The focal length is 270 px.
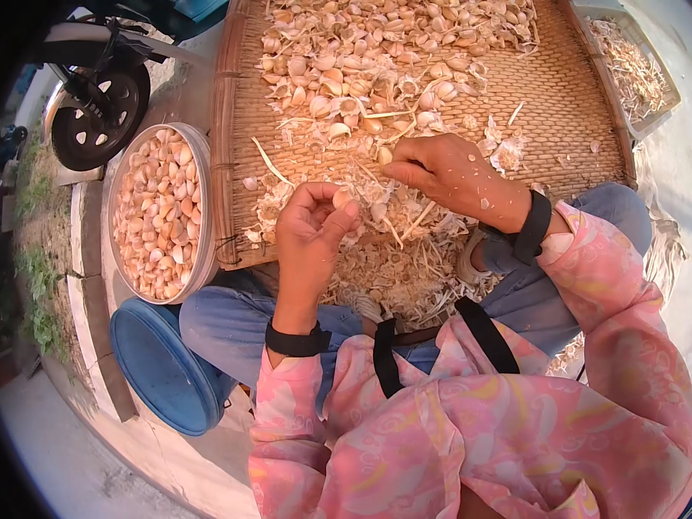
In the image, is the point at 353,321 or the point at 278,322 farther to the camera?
the point at 353,321

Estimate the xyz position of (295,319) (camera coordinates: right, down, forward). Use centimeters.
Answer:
(-4.7, 5.5, 24.1)

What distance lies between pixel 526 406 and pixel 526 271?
19.1 centimetres

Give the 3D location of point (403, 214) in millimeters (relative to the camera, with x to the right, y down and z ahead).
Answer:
(72, -56, 327)

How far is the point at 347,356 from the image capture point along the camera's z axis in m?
0.369

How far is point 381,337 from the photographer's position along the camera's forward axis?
1.309ft

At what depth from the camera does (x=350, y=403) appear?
33.1 cm

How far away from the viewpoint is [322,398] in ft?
1.239

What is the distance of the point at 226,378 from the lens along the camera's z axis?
0.466 m

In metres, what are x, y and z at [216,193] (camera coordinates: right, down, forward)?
(-0.173, -0.086, 0.313)

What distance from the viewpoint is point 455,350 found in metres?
0.287

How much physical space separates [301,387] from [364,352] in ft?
0.449

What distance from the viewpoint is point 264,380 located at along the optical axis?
252 mm

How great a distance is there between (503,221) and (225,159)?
1.080 feet

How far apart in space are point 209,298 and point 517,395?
43.1 centimetres

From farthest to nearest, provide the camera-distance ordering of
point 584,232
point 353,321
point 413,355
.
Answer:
1. point 353,321
2. point 413,355
3. point 584,232

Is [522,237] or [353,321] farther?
[353,321]

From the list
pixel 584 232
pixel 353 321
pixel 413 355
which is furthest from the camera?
pixel 353 321

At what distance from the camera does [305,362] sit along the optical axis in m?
0.258

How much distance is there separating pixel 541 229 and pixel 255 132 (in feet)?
1.202

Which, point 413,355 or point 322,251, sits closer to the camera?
point 322,251

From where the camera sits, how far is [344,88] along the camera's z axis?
0.321 m

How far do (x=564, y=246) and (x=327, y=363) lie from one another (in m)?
0.339
